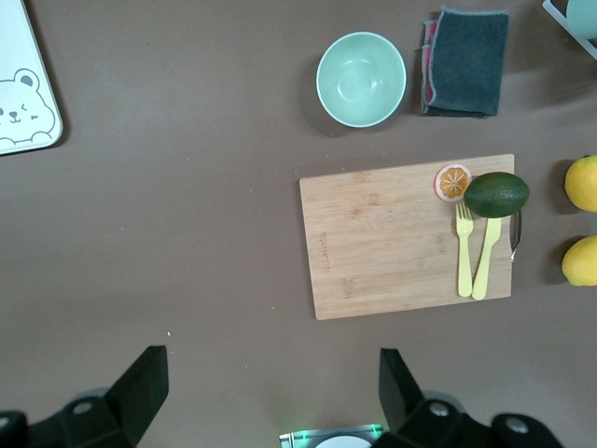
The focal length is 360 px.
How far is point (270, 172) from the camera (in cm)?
56.4
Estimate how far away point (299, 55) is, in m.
0.53
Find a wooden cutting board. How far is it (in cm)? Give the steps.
Pixel: (382, 240)
Edge pixels: (406, 166), (422, 307)
Span in the image = sqrt((422 - 406)**2 + (307 - 166)**2) = 142 px
Real span ~ 23.8 cm
Distance = focal length * real span / span in the image = 360 * 23.8 / 142 = 60.3 cm
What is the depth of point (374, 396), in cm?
65.8
